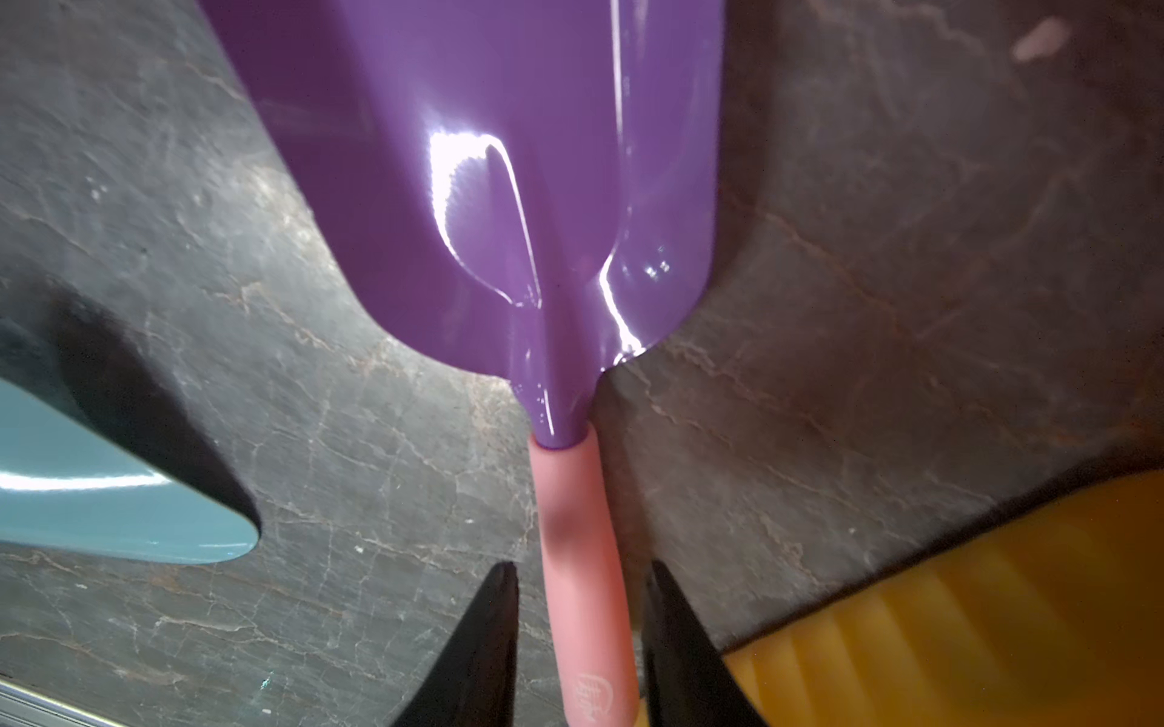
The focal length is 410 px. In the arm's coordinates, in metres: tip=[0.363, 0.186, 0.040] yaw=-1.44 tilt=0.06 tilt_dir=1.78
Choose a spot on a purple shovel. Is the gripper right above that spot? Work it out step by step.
Purple shovel: at (495, 137)
Spot straight below the gripper: (579, 549)
Error right in the picture ~ -0.017 m
Error up in the picture ~ 0.087 m
Picture right, in the arm's axes = (cos(yaw), sin(yaw)) = (cos(-1.44), sin(-1.44)) = (0.130, -0.991)
Picture up, in the arm's axes = (-sin(yaw), cos(yaw)) = (0.991, 0.130)
Move = error right * picture right + error up * picture up = -0.017 * (0.130, -0.991) + 0.087 * (0.991, 0.130) = (0.084, 0.028) m
New position = tip + move = (0.363, 0.186) + (0.084, 0.028) = (0.447, 0.214) m
Length of the move = sqrt(0.084**2 + 0.028**2) = 0.089 m
Lined up (within 0.02 m)? 0.089 >= 0.02, so no
